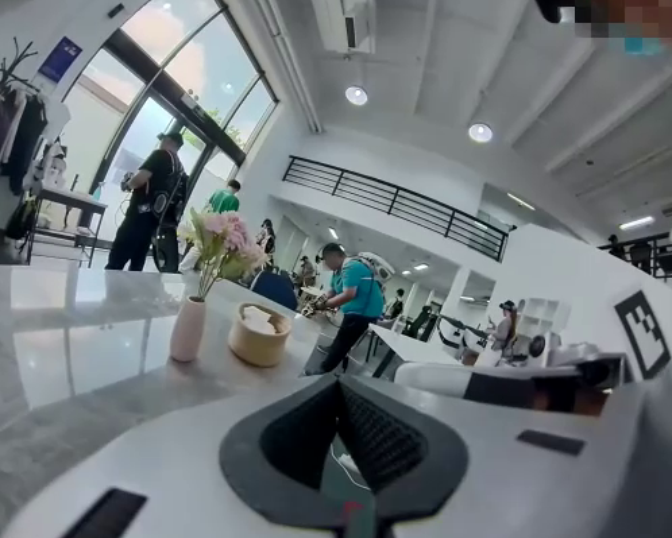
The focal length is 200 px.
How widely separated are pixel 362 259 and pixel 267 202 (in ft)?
15.15

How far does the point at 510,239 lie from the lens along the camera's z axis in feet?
14.13

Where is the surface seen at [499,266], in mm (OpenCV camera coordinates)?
(4179, -91, 4405)

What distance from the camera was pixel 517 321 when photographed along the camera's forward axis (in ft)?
9.56

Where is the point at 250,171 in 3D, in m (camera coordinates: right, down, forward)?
(-2.067, -2.368, 4.483)

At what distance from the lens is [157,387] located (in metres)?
0.24

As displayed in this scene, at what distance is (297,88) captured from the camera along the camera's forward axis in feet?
13.48

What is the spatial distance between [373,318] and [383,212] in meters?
3.68

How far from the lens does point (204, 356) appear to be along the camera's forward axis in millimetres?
383

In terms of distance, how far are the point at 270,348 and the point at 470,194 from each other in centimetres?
625.2

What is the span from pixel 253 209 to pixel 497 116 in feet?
23.42

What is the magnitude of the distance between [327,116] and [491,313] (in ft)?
23.60

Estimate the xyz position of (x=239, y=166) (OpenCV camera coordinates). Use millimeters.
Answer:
(-2323, -2497, 4389)

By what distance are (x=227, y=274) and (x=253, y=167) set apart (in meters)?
5.18

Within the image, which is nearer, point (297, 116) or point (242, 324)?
point (242, 324)

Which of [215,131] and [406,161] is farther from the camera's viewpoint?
[406,161]

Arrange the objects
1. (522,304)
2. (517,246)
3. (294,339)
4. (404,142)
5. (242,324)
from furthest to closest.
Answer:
(404,142)
(517,246)
(522,304)
(294,339)
(242,324)

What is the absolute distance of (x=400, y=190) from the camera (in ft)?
16.82

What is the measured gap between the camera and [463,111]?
13.918ft

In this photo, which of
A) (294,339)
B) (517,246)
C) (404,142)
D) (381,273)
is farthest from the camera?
(404,142)

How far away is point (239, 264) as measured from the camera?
0.34 m

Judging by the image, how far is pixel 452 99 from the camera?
4.05 m
